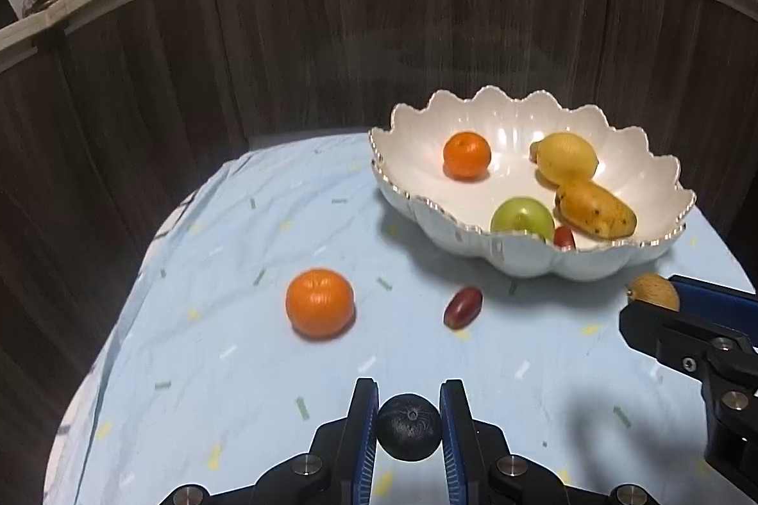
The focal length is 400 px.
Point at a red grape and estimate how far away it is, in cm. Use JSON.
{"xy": [463, 306], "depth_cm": 25.6}
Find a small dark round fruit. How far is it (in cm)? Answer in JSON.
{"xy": [408, 428], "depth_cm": 10.5}
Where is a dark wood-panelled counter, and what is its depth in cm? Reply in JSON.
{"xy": [349, 36], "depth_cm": 48.6}
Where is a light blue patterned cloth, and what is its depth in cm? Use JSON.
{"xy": [260, 369], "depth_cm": 23.7}
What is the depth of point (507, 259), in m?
0.242
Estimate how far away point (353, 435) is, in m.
0.088
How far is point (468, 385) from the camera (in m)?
0.229
